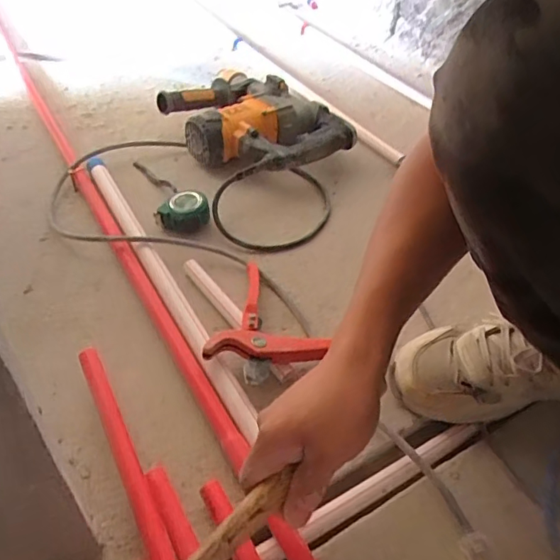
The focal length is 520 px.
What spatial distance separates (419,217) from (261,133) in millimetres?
476

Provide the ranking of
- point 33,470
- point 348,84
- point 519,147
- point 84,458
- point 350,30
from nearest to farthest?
point 519,147 < point 33,470 < point 84,458 < point 348,84 < point 350,30

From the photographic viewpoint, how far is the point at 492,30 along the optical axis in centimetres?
21.5

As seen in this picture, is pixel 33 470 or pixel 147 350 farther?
pixel 147 350

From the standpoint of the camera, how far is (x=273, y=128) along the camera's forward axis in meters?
0.866

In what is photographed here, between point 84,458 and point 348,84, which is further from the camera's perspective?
point 348,84

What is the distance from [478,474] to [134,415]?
0.353 m

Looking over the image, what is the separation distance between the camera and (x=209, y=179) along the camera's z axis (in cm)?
84.5

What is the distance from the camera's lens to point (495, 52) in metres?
0.211

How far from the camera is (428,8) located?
1.198 m

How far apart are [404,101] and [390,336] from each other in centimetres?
84.0

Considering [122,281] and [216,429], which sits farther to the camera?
[122,281]

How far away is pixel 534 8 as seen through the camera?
0.202 meters

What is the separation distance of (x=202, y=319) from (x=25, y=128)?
0.582m

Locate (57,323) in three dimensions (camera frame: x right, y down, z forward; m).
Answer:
(-0.265, 0.052, 0.612)

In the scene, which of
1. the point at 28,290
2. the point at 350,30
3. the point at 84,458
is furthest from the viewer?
the point at 350,30

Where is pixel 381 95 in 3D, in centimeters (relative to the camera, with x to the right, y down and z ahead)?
(22.3, -40.6, 113.6)

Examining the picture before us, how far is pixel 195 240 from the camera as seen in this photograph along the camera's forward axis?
70.1 centimetres

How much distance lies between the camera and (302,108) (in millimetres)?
889

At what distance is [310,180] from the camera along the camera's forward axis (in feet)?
2.682

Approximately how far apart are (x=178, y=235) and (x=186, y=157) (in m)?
0.240

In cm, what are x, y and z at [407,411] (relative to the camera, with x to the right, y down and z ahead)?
(13.6, 14.1, 55.8)

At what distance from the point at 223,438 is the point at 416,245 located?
26.6cm
